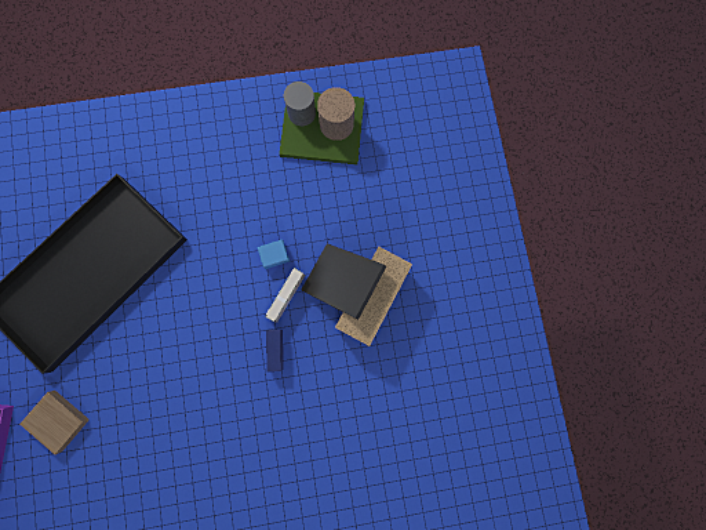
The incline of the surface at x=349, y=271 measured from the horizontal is 40 degrees.
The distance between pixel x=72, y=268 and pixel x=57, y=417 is 202 millimeters.
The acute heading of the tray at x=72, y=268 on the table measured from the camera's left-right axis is 47 degrees.
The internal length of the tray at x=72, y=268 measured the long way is 252 millimeters.
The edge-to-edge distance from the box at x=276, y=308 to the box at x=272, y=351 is 11 millimeters.
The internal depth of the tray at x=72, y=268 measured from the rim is 18 millimeters.
